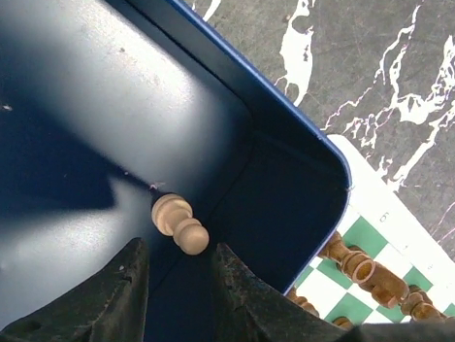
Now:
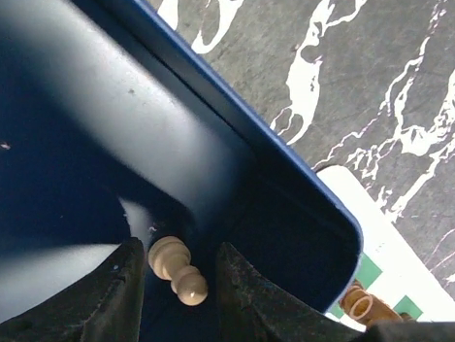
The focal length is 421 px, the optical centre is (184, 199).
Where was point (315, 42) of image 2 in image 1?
[306, 12]
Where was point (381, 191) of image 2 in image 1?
[382, 161]
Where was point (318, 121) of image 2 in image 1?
[313, 91]
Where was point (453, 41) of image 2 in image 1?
[445, 8]
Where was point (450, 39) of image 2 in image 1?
[442, 6]
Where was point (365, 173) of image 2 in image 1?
[364, 142]
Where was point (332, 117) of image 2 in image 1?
[327, 86]
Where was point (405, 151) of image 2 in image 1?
[403, 119]
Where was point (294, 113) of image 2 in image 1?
[289, 82]
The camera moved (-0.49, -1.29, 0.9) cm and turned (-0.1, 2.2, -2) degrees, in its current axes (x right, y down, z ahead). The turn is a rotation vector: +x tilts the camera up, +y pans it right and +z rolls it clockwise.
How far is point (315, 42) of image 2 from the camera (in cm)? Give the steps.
In image 1: (306, 12)
Lens distortion: small
Without the rotation = (306, 12) rotated by (0.1, -2.2, 2) degrees = (295, 17)
Parallax in y = 17 - 42 = -25 px
Pixels from centre = 17 - 199 = -182 px
Depth = (focal length * move down - pixels from centre * move ahead) / parallax = (421 * (-1.29) - (-182) * 0.9) / (-25) = (-543.09 - (-163.8)) / (-25) = -379.29 / (-25) = 15.2 cm
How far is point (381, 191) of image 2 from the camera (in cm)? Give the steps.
In image 1: (382, 161)
Lens distortion: small
Without the rotation = (382, 161) rotated by (0.1, -2.2, 2) degrees = (364, 167)
Parallax in y = 167 - 191 = -24 px
Pixels from centre = 167 - 199 = -32 px
Depth = (focal length * move down - pixels from centre * move ahead) / parallax = (421 * (-1.29) - (-32) * 0.9) / (-24) = (-543.09 - (-28.8)) / (-24) = -514.29 / (-24) = 21.4 cm
